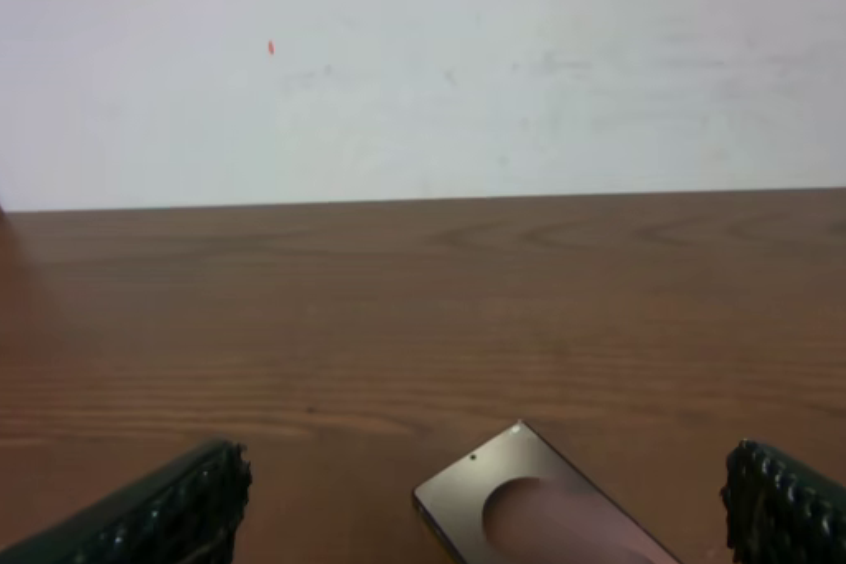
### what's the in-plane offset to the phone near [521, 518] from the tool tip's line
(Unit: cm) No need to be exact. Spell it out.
Right: two centimetres / down: fourteen centimetres

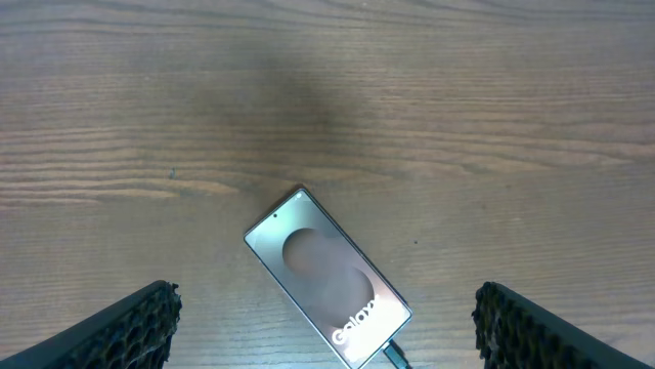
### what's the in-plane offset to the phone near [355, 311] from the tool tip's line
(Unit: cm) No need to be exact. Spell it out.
Right: two centimetres / down: seventeen centimetres

